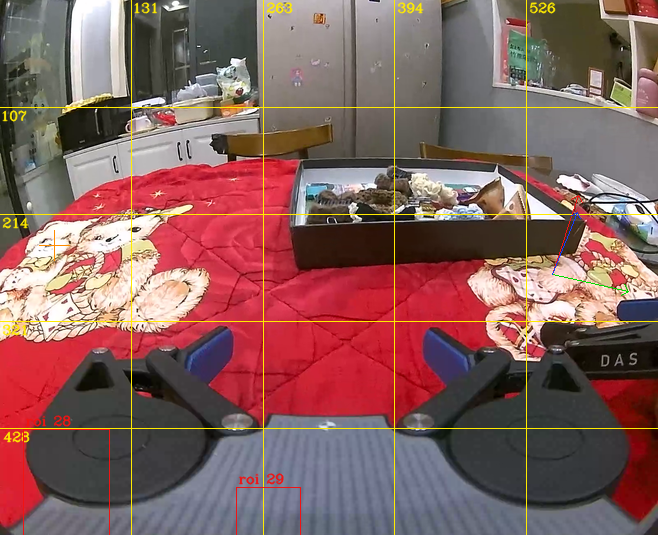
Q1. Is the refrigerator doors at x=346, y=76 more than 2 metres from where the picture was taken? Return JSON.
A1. {"value": false}

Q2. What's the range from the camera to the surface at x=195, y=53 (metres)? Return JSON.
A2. {"value_m": 1.68}

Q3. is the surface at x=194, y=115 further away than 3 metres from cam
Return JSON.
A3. {"value": false}

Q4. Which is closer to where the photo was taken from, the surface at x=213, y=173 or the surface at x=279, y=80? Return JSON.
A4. {"value": "surface at x=213, y=173"}

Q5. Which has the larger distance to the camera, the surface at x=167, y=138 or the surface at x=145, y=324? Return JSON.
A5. {"value": "surface at x=167, y=138"}

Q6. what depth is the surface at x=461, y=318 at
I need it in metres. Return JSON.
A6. {"value_m": 0.20}

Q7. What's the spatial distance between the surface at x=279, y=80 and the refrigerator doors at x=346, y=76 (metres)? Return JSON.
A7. {"value_m": 0.31}

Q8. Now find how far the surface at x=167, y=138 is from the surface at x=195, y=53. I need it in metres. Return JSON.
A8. {"value_m": 0.77}

